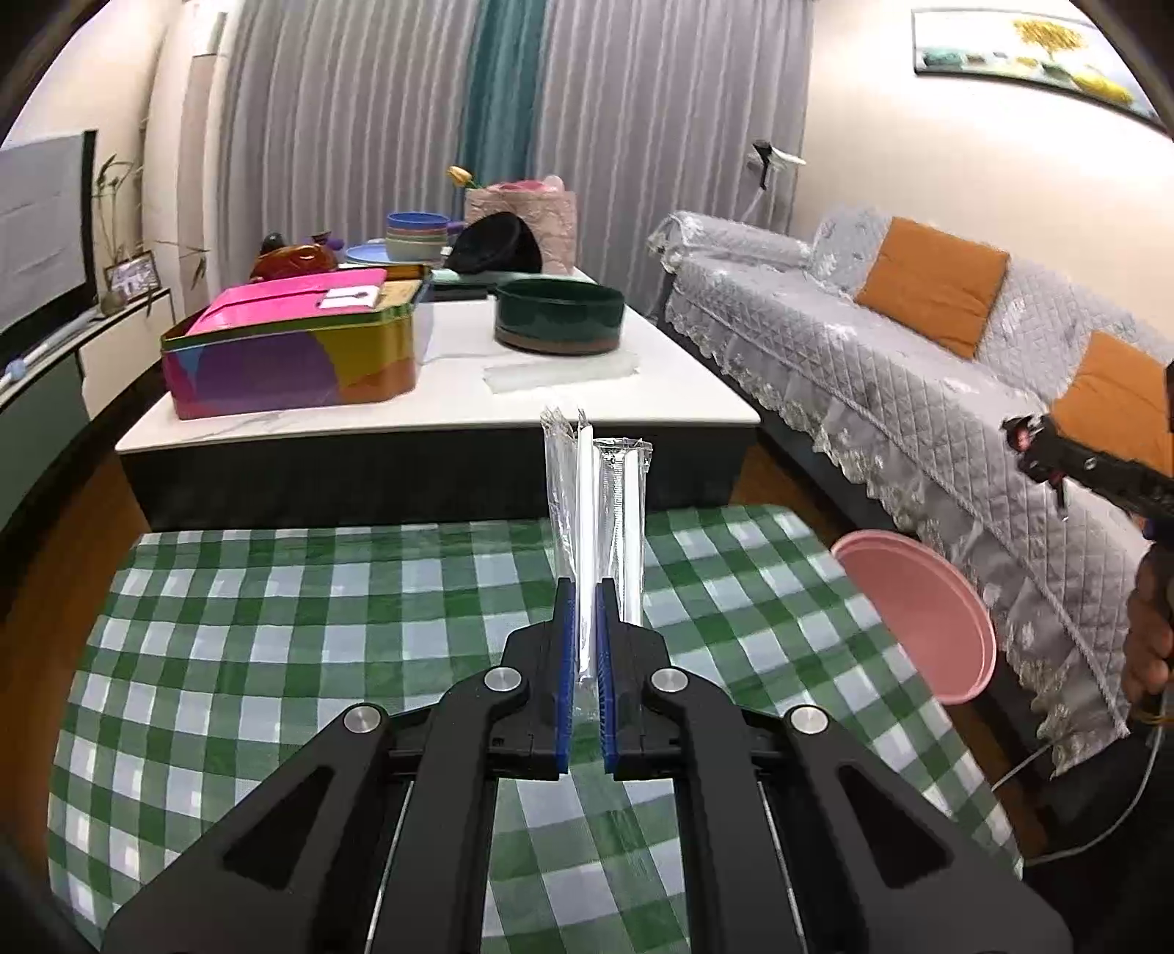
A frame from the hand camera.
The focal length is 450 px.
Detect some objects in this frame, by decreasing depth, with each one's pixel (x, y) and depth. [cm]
- orange cushion: [943, 287], 97.9 cm
- blue bowl: [408, 220], 66.4 cm
- black cap: [501, 241], 63.1 cm
- pink plastic basin: [927, 604], 45.0 cm
- dark green round bowl: [547, 315], 42.0 cm
- pink pouch: [324, 294], 33.4 cm
- colorful rectangular tin box: [353, 336], 28.9 cm

